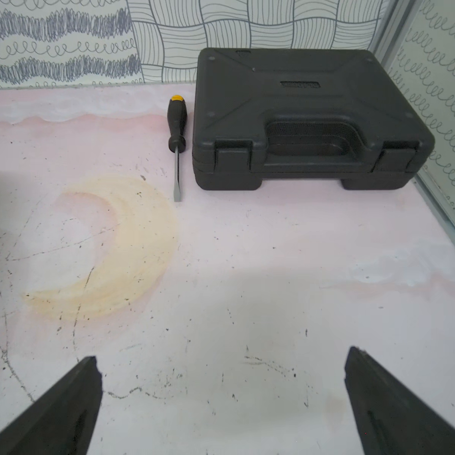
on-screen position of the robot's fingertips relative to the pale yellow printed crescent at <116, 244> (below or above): below
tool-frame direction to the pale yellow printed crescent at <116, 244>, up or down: down
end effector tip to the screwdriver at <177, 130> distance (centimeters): 26.8
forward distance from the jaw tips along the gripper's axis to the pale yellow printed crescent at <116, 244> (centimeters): 14.4
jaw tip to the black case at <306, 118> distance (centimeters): 22.8
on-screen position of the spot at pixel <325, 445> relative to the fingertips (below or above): below
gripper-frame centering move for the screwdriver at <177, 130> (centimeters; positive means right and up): [-5.5, 4.3]
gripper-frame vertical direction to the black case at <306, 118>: up
